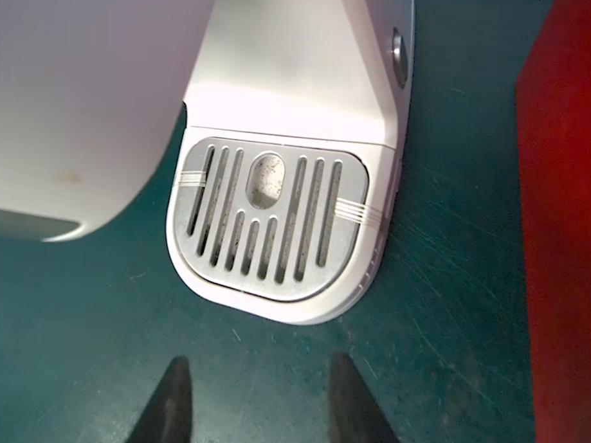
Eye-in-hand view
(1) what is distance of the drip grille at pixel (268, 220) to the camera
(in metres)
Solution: 0.219 metres.
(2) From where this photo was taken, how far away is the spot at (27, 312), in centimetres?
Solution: 28.0 centimetres.
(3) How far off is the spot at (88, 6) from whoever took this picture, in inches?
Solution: 2.7 inches.
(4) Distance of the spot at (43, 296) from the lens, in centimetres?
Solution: 27.9 centimetres.
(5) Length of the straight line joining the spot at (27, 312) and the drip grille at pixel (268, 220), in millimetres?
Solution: 183 millimetres.
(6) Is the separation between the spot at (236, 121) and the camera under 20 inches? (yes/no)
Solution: Yes.
